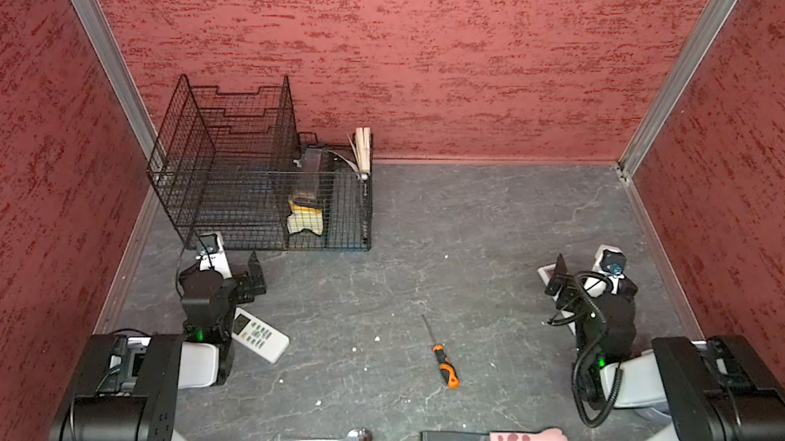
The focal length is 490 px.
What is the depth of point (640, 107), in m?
1.150
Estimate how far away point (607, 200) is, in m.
1.175
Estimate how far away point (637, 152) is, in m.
1.241
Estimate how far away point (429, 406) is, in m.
0.859
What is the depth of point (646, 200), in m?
1.234
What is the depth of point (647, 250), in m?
1.094
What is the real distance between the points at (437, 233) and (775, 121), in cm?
63.6
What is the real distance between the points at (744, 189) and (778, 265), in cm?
15.0
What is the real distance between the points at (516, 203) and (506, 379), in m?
0.438
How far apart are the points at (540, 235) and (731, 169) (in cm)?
37.4
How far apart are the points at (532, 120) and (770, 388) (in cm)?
79.1
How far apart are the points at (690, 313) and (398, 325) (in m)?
0.627
